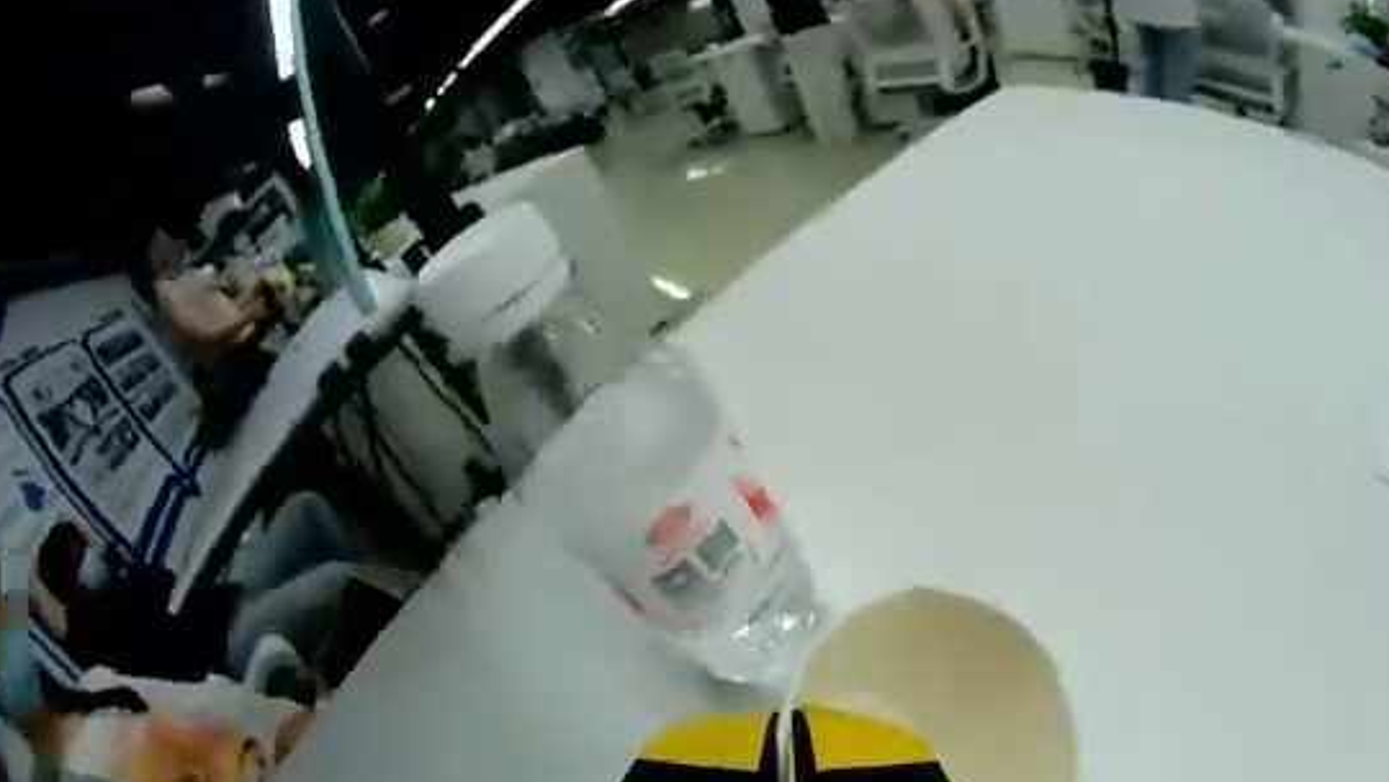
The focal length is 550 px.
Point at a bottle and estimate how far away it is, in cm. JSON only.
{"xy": [613, 438], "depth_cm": 11.1}
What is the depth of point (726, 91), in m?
3.09
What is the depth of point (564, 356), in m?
0.10
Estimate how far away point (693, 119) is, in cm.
362.8
